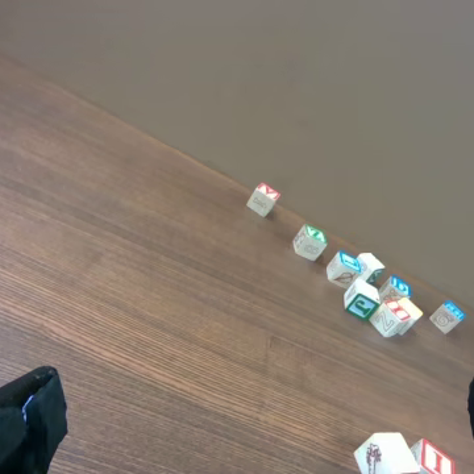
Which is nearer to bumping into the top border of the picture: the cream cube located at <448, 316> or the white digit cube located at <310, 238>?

the white digit cube

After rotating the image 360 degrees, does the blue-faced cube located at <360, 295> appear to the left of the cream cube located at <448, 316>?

yes

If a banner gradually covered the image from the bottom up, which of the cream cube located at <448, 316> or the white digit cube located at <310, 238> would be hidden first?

the cream cube

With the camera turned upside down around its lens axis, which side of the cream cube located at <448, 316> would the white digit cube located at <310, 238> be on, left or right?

right

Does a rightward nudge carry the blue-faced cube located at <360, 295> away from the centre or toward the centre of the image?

away from the centre

